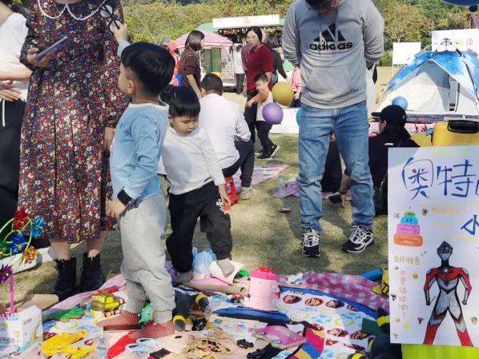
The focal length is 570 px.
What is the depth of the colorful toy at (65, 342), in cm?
307.2
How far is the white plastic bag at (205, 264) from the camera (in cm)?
396.3
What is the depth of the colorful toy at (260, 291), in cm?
344.3
